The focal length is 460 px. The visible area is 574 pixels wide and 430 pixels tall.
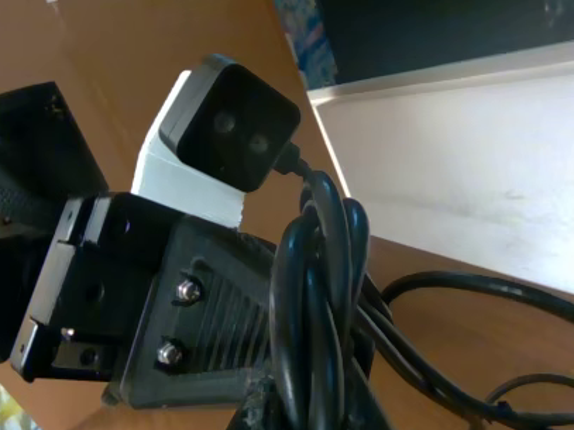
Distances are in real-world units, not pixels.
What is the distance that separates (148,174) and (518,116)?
0.603 m

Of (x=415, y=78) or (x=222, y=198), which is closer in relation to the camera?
(x=222, y=198)

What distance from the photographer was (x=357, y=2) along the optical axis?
37.26 inches

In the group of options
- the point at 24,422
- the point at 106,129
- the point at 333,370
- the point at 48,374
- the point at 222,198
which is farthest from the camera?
the point at 24,422

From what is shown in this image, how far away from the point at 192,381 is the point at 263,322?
0.029 m

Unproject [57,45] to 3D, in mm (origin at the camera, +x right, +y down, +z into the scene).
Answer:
(-393, -291, 815)

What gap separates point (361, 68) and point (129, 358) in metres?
0.979

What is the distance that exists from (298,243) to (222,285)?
0.236 feet

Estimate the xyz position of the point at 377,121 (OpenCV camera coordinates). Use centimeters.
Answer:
(18.7, -19.1, 93.1)

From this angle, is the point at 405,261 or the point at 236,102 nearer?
the point at 236,102

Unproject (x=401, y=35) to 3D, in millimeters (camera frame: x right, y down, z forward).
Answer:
(223, -348, 872)

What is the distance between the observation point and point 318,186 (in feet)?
0.321

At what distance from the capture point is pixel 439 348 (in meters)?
0.729

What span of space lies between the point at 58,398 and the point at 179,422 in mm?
283

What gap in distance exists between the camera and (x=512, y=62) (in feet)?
2.040

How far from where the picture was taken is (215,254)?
0.155 m

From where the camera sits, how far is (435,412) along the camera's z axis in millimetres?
621

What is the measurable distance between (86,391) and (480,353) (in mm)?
774

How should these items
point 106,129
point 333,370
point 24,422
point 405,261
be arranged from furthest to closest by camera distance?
point 24,422, point 405,261, point 106,129, point 333,370

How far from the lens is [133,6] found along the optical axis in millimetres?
861

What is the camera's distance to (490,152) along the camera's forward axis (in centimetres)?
71.4

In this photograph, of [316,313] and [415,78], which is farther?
[415,78]

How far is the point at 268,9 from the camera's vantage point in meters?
0.988
